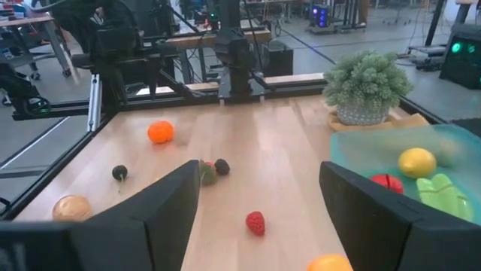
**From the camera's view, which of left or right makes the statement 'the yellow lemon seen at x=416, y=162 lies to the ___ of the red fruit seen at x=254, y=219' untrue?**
left

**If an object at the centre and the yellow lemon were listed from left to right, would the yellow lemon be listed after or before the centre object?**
after

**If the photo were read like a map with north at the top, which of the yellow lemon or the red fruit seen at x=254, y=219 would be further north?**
the yellow lemon

